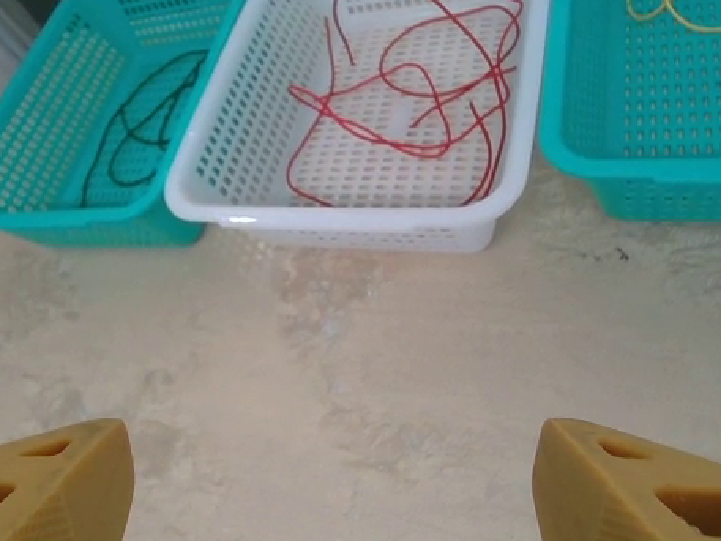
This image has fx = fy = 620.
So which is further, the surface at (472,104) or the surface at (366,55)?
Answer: surface at (366,55)
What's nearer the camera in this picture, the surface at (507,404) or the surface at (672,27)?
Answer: surface at (507,404)
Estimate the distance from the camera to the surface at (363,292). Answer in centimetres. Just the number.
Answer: 48.8
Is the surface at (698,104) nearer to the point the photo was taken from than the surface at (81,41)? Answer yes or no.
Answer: Yes
